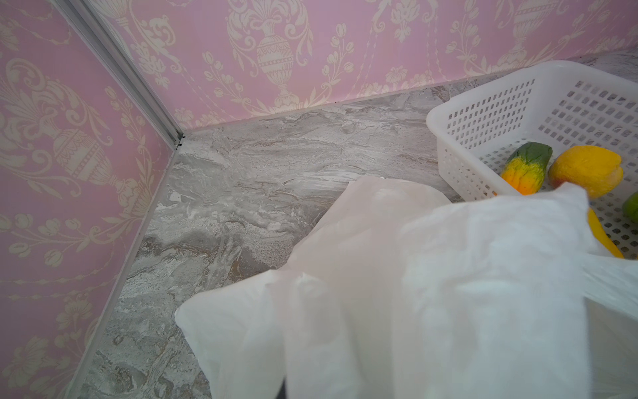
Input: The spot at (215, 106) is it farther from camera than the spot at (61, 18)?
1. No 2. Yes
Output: 2
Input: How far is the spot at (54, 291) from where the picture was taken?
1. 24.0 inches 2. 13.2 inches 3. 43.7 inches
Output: 2
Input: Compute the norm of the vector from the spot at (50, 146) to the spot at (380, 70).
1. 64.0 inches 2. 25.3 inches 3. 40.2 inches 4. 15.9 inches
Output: 2
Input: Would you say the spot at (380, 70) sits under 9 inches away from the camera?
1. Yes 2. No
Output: 2
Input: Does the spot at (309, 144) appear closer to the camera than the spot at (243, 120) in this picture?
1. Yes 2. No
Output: 1
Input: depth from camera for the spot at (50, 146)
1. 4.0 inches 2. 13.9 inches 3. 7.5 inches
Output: 2
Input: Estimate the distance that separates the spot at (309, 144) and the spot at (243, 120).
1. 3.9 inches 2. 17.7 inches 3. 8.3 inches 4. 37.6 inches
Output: 3
